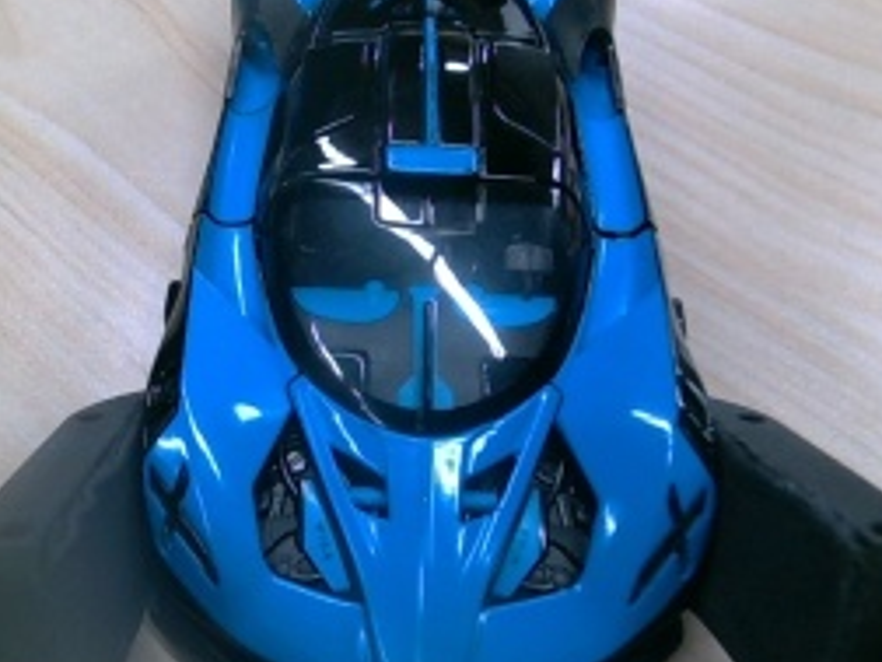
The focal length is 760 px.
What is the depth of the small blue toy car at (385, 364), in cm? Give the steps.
True size ~ 5.8 cm
Endpoints: (155, 364), (691, 364)
Apparent size = 691 - 155 = 536 px
Distance from the camera = focal length * true size / apparent size = 760 * 5.8 / 536 = 8.2 cm
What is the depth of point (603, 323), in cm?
8.3
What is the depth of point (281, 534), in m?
0.09
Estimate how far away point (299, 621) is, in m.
0.08
